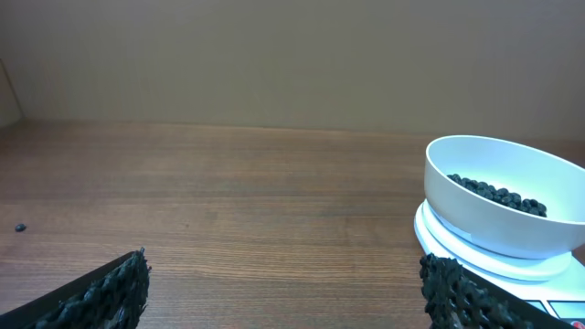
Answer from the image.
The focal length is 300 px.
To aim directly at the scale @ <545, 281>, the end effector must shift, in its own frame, down.
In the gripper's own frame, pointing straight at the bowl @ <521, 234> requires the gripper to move down.
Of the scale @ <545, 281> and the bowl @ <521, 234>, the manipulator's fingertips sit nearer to the bowl.
